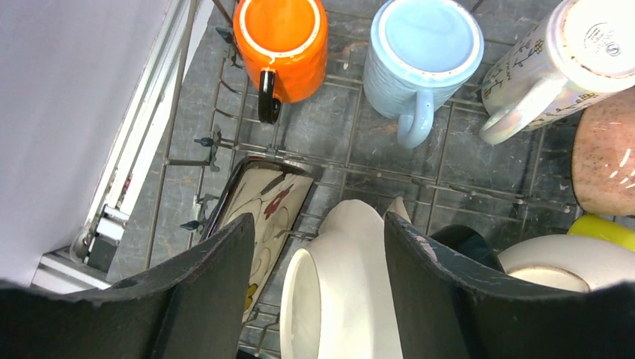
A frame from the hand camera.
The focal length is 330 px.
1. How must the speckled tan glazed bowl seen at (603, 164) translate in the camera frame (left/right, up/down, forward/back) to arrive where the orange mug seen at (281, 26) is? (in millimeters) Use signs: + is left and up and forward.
+289, +120, -9
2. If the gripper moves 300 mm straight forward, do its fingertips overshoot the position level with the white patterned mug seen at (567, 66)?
Yep.
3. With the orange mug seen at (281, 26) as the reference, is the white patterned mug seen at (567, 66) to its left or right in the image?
right
